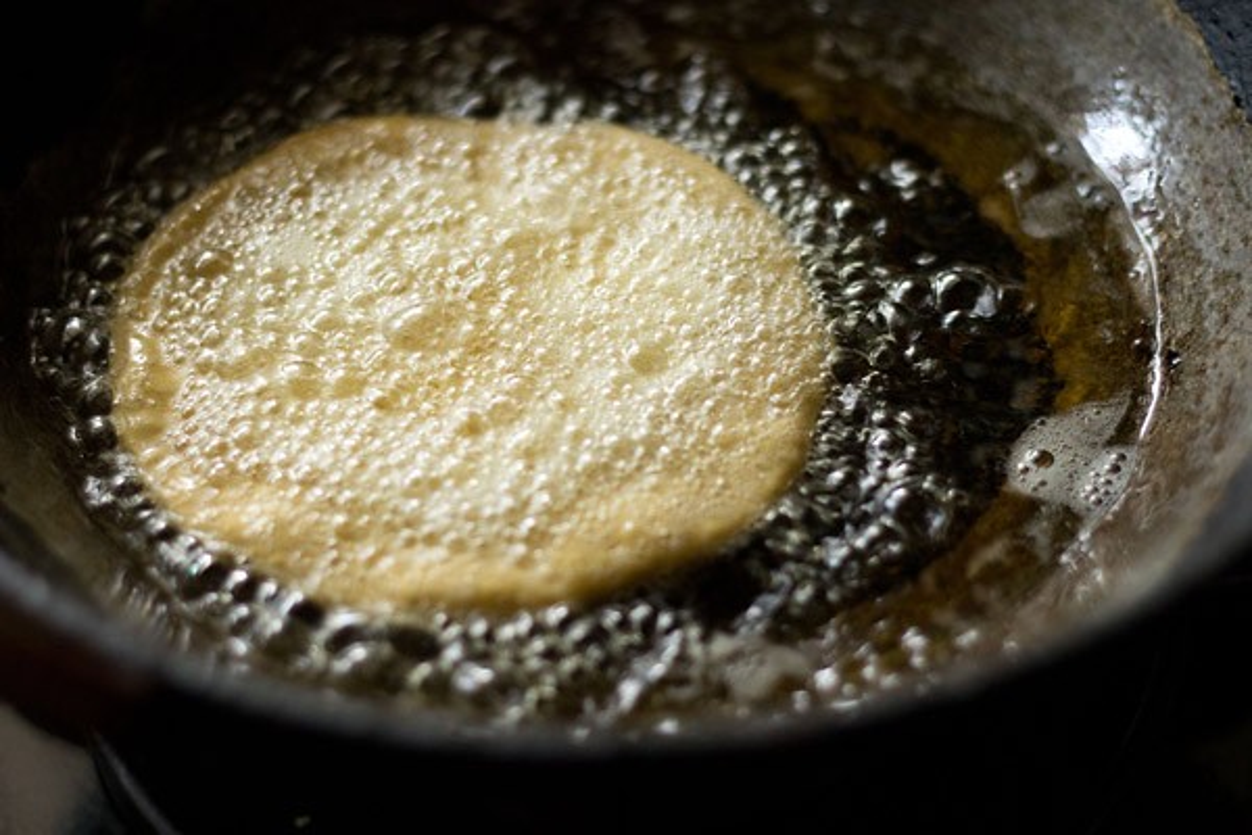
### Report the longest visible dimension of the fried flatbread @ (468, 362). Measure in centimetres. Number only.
13.0

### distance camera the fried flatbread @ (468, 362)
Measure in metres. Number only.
0.380

